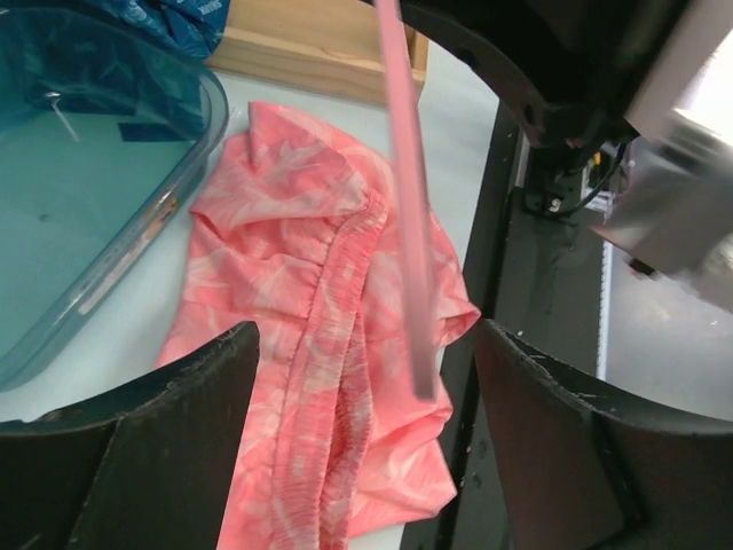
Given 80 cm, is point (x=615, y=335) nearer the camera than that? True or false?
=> True
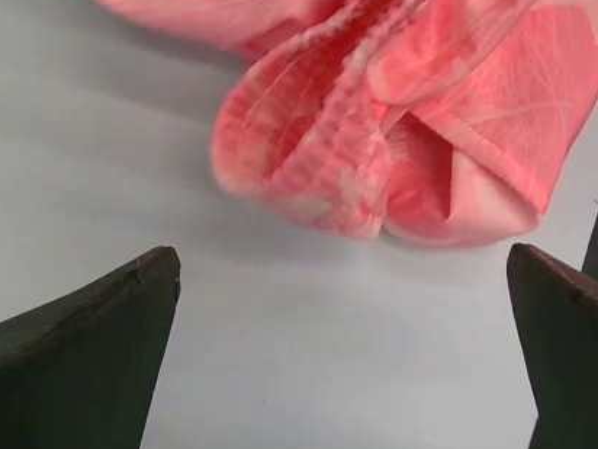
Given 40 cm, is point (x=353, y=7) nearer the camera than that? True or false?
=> True
